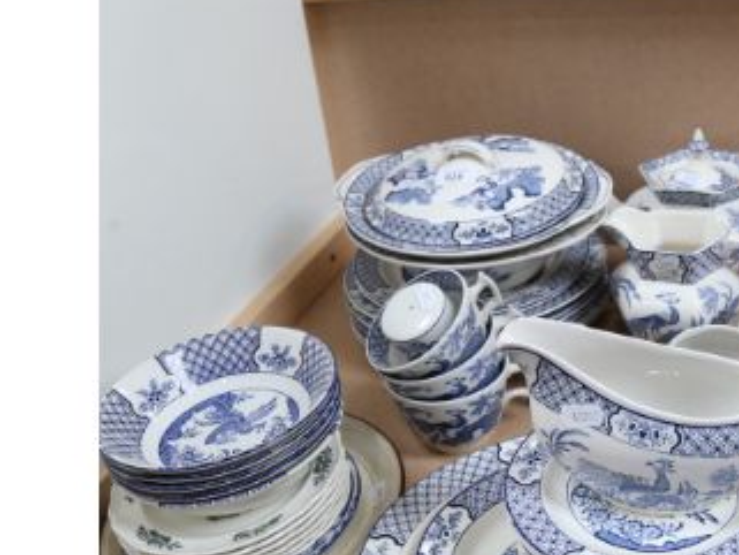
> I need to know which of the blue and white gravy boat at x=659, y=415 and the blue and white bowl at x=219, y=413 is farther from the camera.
the blue and white bowl
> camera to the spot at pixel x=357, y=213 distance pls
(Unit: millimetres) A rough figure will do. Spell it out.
one thousand one hundred forty-one millimetres
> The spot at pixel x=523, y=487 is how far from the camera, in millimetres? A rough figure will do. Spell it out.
eight hundred eighty-three millimetres
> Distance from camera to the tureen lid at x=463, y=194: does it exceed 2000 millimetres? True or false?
false
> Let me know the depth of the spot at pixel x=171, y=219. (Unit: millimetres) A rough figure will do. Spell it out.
one thousand one hundred six millimetres
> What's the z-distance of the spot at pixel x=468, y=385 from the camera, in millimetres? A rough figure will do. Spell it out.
one thousand twenty-eight millimetres
